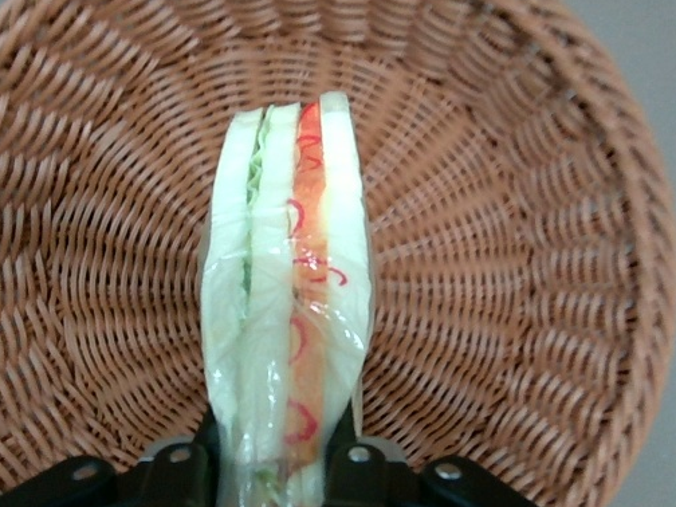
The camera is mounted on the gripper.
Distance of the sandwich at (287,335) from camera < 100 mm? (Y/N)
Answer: N.
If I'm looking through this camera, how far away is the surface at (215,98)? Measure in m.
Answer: 0.222 m.
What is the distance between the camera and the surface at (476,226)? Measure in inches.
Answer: 9.0 in.
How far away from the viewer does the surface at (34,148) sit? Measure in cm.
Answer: 20.8 cm.
